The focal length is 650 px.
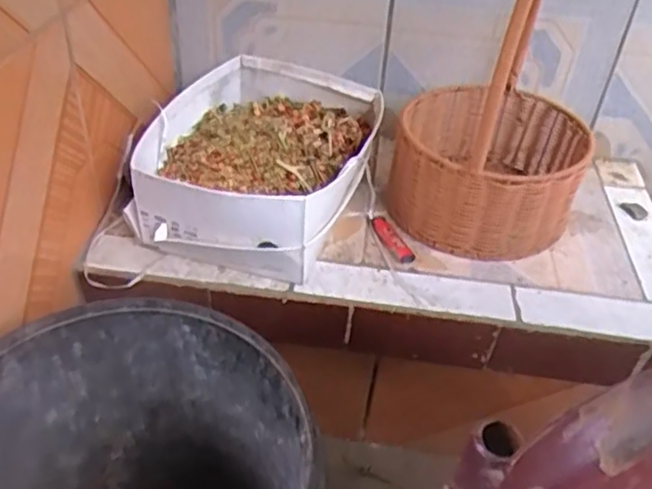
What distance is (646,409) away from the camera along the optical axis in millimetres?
189

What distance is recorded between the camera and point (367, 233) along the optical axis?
30.92 inches

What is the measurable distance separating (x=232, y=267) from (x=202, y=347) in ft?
0.459

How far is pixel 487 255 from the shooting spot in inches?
30.08

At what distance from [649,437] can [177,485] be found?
0.635 m

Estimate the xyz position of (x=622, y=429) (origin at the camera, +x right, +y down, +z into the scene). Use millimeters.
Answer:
(84, 53, 190)

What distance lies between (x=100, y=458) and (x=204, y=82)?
47.2 cm

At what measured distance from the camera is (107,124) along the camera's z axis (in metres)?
0.745

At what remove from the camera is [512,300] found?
72.3 cm

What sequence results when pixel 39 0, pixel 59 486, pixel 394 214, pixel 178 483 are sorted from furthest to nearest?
1. pixel 394 214
2. pixel 178 483
3. pixel 59 486
4. pixel 39 0

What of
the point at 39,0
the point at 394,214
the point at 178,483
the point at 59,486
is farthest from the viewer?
the point at 394,214

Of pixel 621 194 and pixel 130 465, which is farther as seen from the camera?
pixel 621 194

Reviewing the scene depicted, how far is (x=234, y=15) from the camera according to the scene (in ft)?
2.966

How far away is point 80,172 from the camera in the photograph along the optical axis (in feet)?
2.272

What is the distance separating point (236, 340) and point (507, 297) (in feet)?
1.044

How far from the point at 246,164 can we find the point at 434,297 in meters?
0.263

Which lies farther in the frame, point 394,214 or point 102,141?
point 394,214

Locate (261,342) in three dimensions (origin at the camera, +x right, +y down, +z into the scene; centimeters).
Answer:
(-5.4, 8.3, 54.8)

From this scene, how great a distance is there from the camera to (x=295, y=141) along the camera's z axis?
76.0 centimetres

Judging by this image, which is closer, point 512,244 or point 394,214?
point 512,244

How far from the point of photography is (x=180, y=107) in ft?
2.594

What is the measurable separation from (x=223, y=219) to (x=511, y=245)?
1.086 ft

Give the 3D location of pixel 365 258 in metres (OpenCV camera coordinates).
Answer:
(0.045, 0.017, 0.757)
